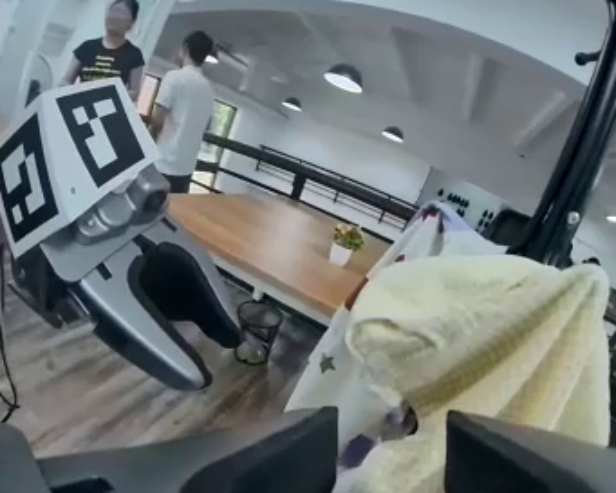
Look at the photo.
At what distance from the camera does the yellow garment at pixel 504,342 appear, in centimetres? 11.5cm.
Can you tell me which is farther away, the spot at pixel 354,60 or the spot at pixel 347,262? The spot at pixel 354,60, by depth.
What's the depth of the spot at pixel 615,430 in this frame, in centimetres? About 61.6cm.
